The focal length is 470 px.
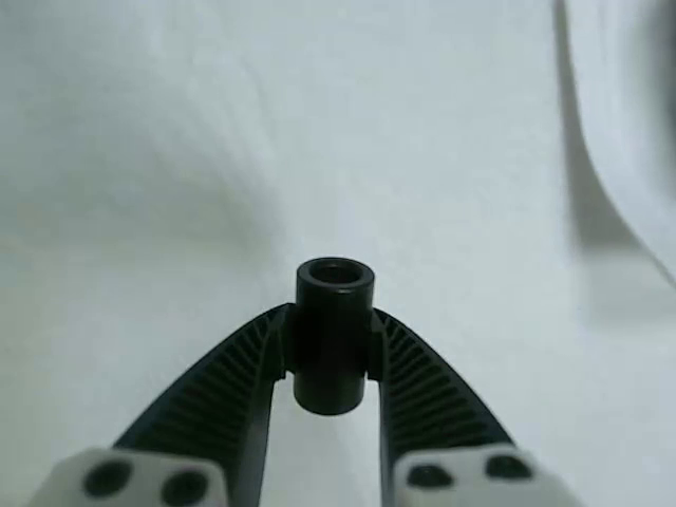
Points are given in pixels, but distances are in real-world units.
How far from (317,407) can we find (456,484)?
67 millimetres

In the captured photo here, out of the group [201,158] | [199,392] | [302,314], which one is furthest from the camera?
[201,158]

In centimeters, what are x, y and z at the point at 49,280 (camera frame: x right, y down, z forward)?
(-11.3, 1.0, 18.2)

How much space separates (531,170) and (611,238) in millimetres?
39

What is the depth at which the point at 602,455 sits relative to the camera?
204 mm

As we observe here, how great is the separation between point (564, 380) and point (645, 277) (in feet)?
0.166

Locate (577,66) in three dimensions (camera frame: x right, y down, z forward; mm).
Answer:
(72, -59, 151)

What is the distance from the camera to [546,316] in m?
0.182

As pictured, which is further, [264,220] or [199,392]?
[264,220]

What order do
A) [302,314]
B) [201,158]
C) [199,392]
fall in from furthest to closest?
[201,158]
[302,314]
[199,392]

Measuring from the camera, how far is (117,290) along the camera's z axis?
18.2 cm

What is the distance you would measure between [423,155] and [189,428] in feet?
0.375

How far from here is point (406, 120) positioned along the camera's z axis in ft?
0.525

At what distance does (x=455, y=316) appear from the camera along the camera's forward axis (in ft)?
0.601

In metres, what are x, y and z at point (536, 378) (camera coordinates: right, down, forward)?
(0.076, 0.050, 0.192)

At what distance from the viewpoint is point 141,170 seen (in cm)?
16.7

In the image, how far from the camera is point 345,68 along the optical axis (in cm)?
15.5

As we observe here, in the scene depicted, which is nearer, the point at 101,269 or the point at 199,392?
the point at 199,392

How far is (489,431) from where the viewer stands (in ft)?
0.291

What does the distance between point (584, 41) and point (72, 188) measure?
0.178 metres

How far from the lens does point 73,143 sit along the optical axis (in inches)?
6.47

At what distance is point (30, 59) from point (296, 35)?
8.8 centimetres

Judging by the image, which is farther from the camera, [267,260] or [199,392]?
[267,260]
